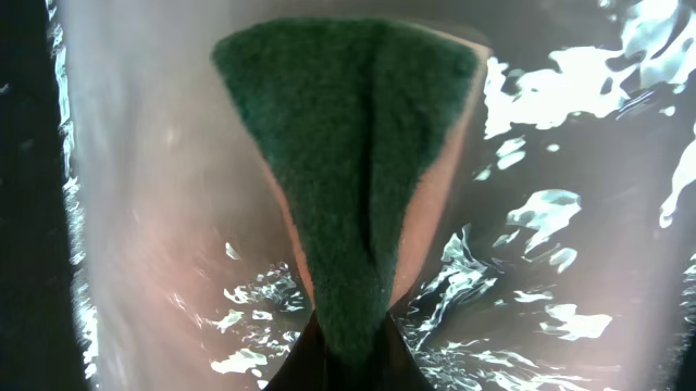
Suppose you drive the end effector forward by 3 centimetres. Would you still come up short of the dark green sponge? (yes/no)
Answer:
No.
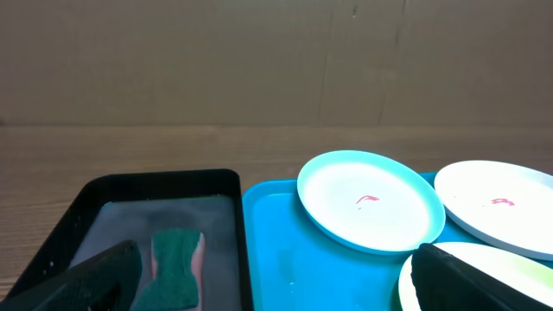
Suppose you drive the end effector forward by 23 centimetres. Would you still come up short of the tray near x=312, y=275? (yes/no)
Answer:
No.
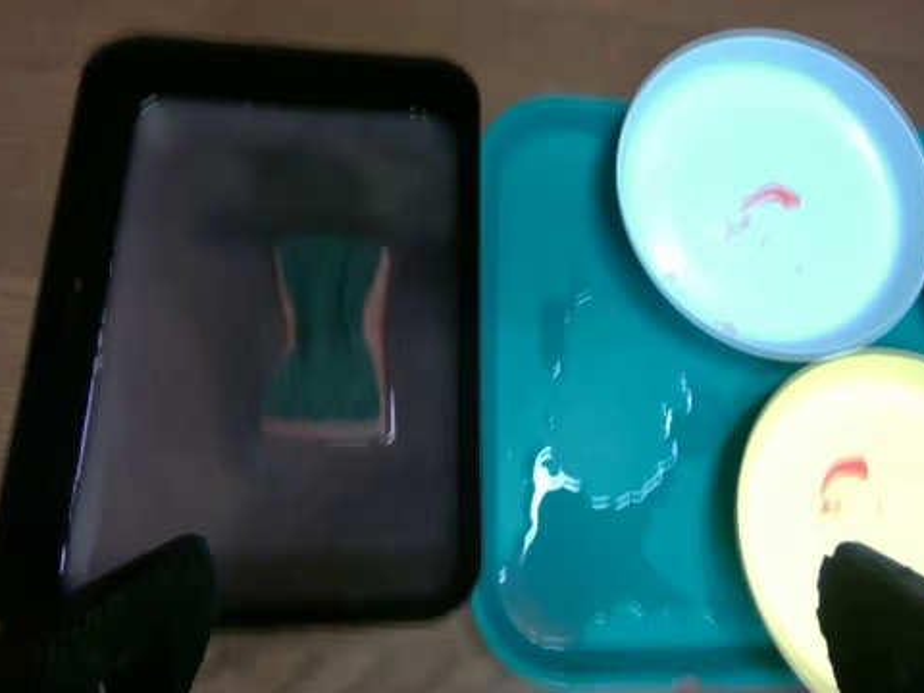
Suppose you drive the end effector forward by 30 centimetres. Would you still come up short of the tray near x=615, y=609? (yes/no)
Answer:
No.
